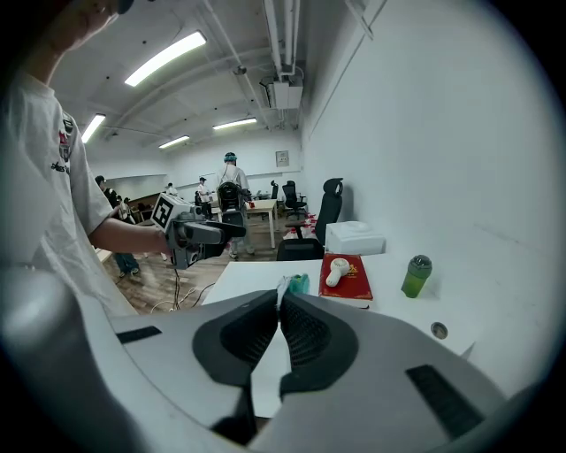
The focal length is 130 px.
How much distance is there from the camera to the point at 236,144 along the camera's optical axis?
15.083 feet

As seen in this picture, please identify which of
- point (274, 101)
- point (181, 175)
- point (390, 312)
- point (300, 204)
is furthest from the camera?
point (181, 175)

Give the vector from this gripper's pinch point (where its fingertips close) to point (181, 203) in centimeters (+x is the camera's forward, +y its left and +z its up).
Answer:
(14.4, 20.9, 9.9)

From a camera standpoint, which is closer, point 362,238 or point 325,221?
point 362,238

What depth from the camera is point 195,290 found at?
1.526 m

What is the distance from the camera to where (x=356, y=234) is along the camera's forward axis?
0.725m

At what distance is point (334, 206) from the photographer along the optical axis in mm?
1116

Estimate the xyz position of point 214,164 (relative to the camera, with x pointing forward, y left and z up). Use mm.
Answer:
(4792, 2680, 2460)

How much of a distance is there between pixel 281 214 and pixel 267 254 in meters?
2.529

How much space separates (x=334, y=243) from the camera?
800 mm

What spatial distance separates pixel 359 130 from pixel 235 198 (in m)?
1.587

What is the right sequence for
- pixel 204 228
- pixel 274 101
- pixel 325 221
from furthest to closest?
pixel 274 101 > pixel 325 221 > pixel 204 228

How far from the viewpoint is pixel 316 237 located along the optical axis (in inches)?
66.10

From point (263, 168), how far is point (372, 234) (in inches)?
193.24

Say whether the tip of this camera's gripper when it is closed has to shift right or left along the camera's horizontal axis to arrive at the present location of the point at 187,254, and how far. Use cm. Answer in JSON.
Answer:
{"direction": "left", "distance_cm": 19.8}

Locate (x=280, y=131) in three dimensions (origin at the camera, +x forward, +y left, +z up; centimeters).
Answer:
(446.7, 1.5, 355.6)

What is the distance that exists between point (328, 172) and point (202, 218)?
1909 mm

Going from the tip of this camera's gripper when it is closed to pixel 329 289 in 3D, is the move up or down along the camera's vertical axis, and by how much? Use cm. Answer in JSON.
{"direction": "down", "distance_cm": 16.7}

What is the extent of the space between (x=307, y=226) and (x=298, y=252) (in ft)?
2.922

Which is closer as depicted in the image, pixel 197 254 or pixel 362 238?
pixel 197 254

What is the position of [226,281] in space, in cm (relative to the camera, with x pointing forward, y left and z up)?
(55.6, 24.5, -25.6)

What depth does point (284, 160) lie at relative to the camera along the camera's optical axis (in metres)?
4.829

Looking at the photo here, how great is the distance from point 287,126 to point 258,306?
18.755ft

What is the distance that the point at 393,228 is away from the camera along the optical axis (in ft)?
2.002

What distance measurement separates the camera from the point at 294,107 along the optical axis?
8.392 ft

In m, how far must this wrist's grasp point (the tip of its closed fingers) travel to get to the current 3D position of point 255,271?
0.566
